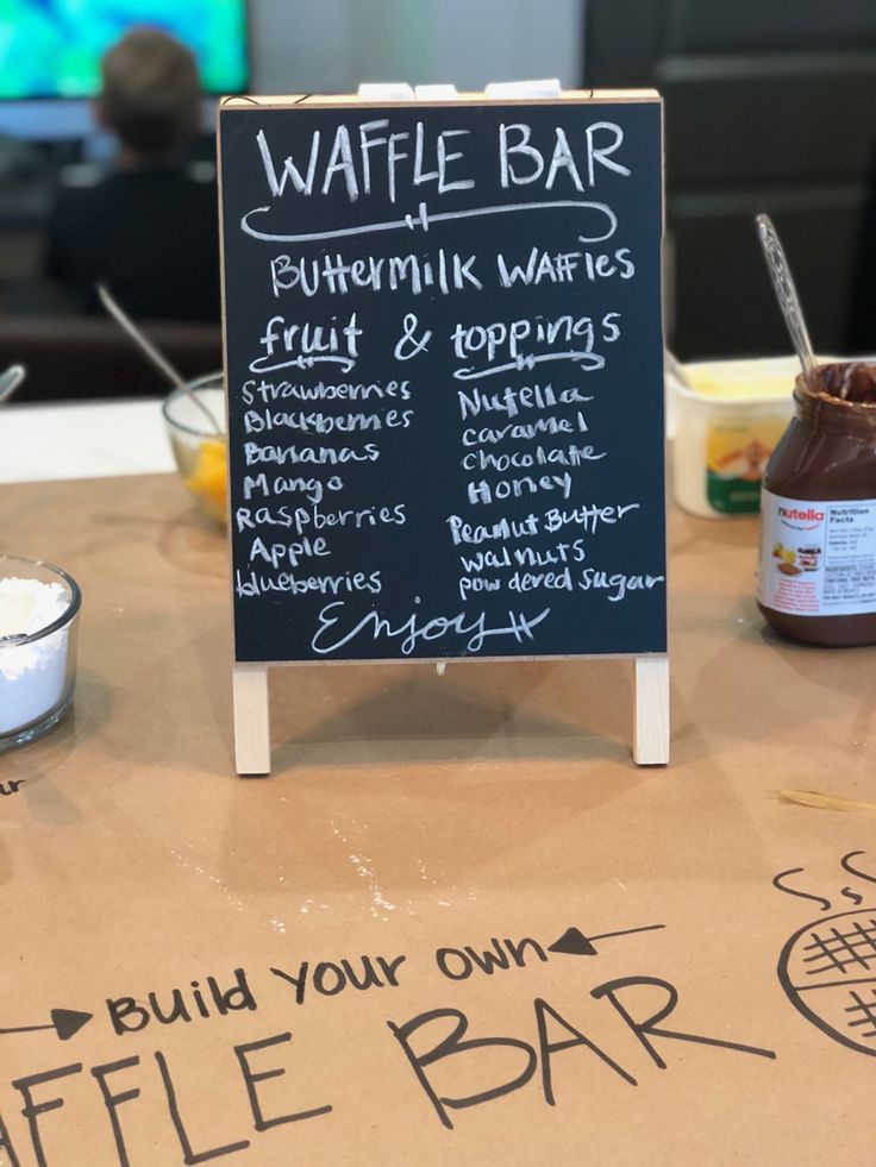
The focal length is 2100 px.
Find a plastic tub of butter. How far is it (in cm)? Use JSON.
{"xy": [727, 432], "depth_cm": 116.5}
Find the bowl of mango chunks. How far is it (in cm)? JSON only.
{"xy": [200, 443], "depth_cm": 115.5}
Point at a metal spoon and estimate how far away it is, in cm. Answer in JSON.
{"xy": [787, 296], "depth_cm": 105.0}
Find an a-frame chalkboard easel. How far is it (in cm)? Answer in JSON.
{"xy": [443, 386], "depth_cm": 96.0}
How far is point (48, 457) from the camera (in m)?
1.29
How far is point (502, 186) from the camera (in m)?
0.94
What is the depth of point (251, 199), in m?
0.94
